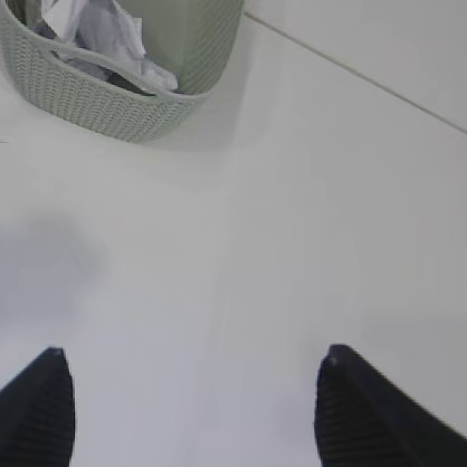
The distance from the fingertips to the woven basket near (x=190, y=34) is 413 mm.
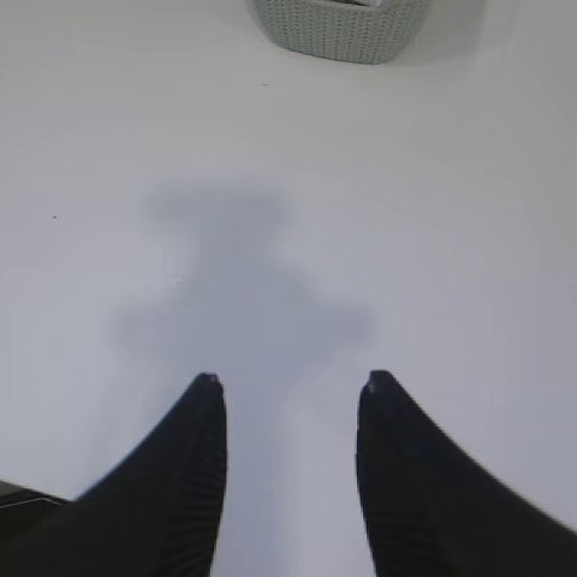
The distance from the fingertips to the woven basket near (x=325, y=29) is 385 mm.
